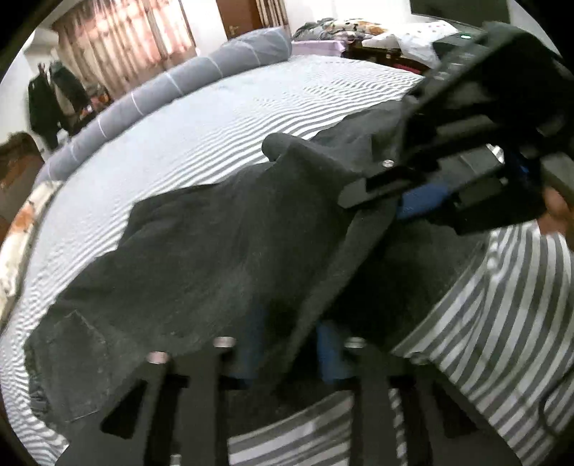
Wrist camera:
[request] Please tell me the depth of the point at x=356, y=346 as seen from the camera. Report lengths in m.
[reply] approximately 0.076 metres
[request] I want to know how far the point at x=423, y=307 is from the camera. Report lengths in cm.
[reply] approximately 12.5 centimetres
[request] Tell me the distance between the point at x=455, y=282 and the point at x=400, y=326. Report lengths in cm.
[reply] approximately 6.0 centimetres
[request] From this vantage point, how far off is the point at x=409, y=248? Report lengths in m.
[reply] approximately 0.149 metres
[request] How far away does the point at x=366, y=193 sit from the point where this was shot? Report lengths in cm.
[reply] approximately 10.1 centimetres
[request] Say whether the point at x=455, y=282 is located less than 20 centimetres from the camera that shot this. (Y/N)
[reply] Y
